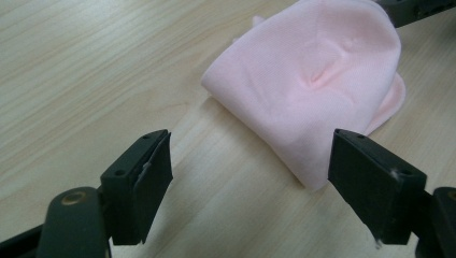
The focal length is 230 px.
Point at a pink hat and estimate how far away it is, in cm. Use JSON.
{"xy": [304, 79], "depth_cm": 13.0}
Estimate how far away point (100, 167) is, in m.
0.120
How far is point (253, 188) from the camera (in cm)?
12.2
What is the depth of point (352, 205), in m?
0.082
